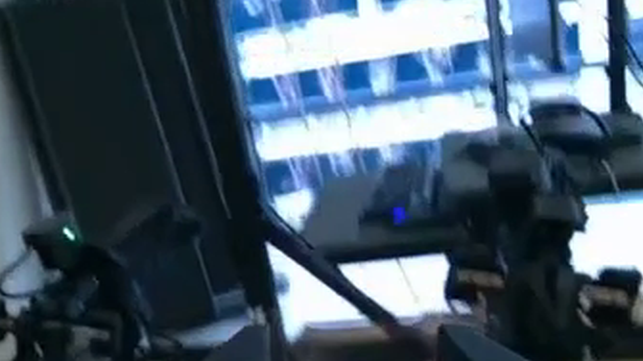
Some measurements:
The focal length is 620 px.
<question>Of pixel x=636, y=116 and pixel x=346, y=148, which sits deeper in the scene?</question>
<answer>pixel x=346, y=148</answer>
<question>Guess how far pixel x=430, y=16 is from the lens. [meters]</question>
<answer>3.55</answer>
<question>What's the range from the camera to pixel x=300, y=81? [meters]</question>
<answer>3.74</answer>
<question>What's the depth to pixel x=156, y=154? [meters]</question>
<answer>3.35</answer>
